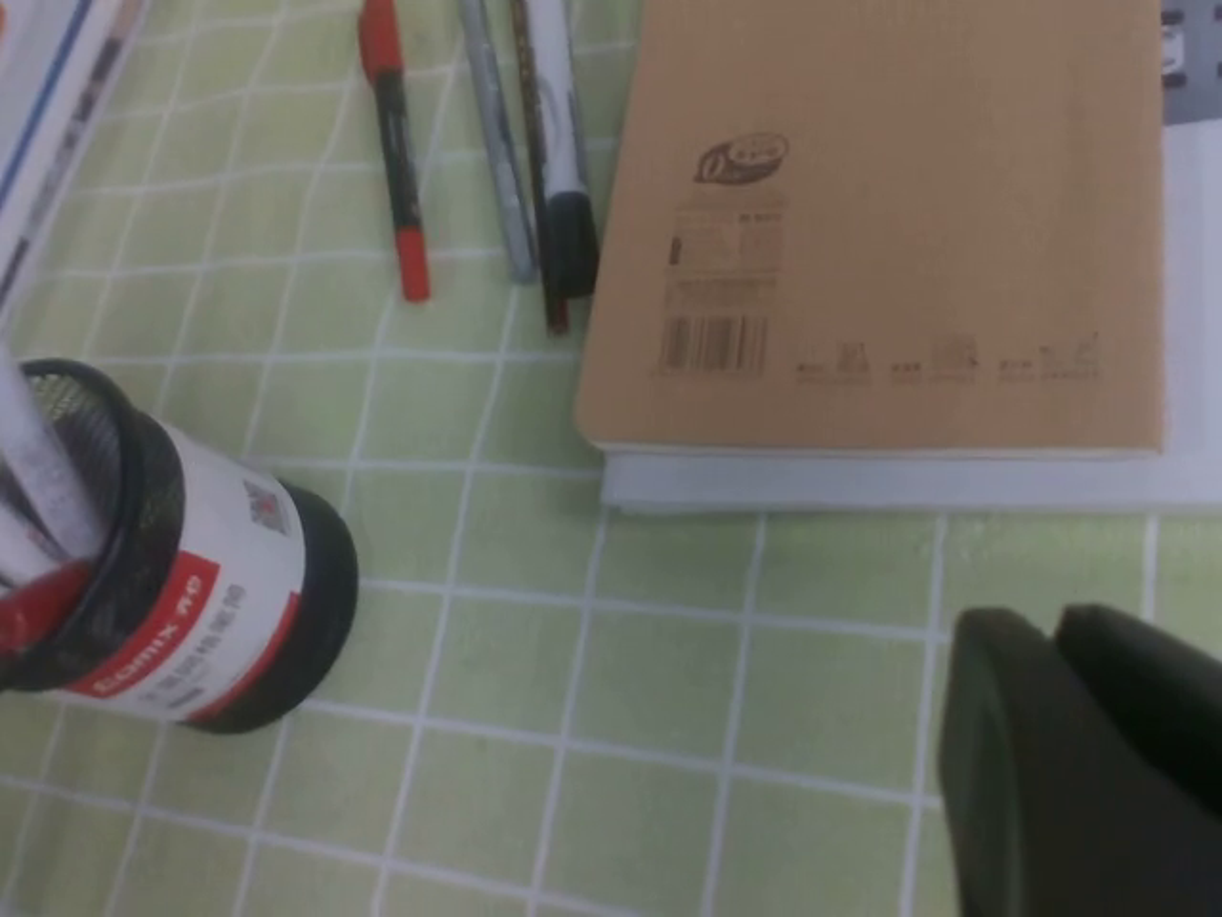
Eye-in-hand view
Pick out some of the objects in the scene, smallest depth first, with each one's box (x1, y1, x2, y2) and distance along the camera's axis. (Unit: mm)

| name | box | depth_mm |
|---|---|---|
| white notebook | [603, 122, 1222, 512] | 261 |
| brown notebook | [579, 0, 1163, 453] | 310 |
| black mesh pen holder | [0, 361, 359, 734] | 313 |
| white pen | [0, 342, 105, 558] | 313 |
| dark brown pencil | [510, 0, 569, 336] | 369 |
| white pen | [525, 0, 600, 298] | 371 |
| gray pen | [460, 0, 538, 283] | 414 |
| red pen | [359, 0, 430, 302] | 438 |
| white notebook | [0, 0, 145, 329] | 507 |

